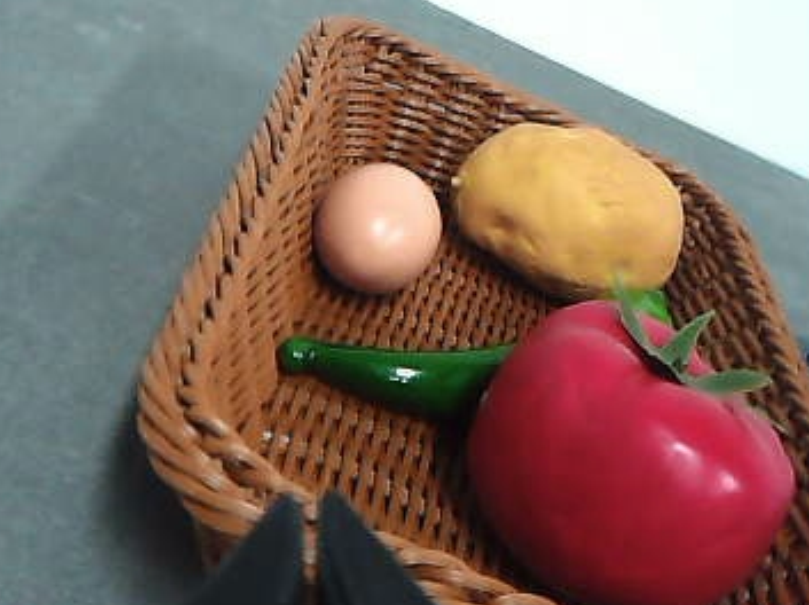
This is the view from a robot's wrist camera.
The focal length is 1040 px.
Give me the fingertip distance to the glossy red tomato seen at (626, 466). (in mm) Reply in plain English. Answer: 147 millimeters from the fingertips.
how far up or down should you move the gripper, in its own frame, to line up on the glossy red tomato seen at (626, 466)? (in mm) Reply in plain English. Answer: The gripper's vertical error to the glossy red tomato seen at (626, 466), expressed in its own frame, is 59 millimeters down.
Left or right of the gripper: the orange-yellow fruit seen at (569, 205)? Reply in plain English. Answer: Easy: right.
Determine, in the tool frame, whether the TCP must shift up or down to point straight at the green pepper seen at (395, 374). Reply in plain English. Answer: In the gripper frame, pointing straight at the green pepper seen at (395, 374) requires the gripper to move down.
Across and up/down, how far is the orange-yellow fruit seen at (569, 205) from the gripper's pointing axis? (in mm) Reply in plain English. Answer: The alignment correction needed for the orange-yellow fruit seen at (569, 205) in the gripper's own frame is 94 millimeters to the right and 39 millimeters down.
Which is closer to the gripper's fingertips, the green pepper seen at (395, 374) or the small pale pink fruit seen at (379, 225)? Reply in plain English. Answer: The green pepper is the closer one.
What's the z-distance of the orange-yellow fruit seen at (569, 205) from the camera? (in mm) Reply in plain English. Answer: I'd say 383 millimeters.
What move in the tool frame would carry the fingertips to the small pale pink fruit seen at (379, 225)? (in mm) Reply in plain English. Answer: The gripper should go 22 millimeters to the right, 34 millimeters down and 220 millimeters forward.
